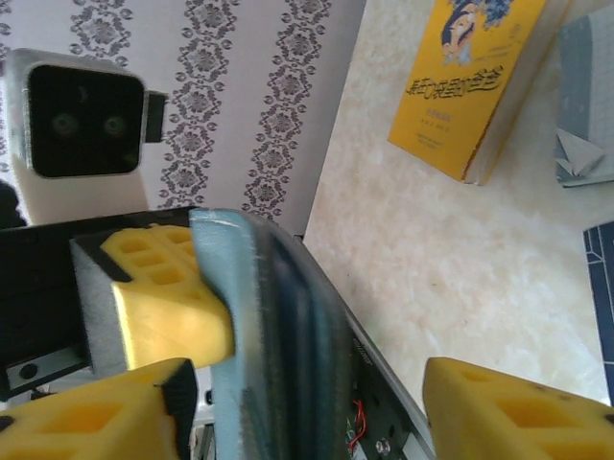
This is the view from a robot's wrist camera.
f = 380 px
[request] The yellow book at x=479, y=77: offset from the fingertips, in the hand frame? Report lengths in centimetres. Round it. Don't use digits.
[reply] right thirteen centimetres, up six centimetres, forward twenty-three centimetres
